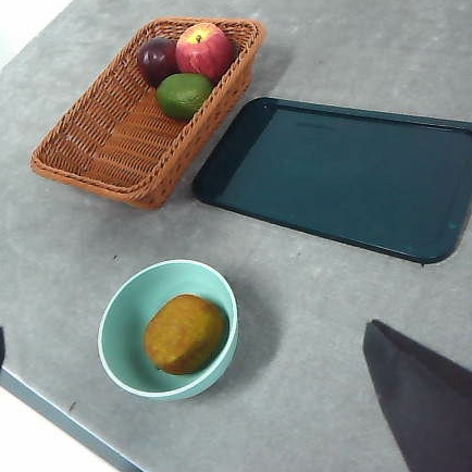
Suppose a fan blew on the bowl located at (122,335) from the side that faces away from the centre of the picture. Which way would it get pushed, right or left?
Right
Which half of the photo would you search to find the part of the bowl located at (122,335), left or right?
Left
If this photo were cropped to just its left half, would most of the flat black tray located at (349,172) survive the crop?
No
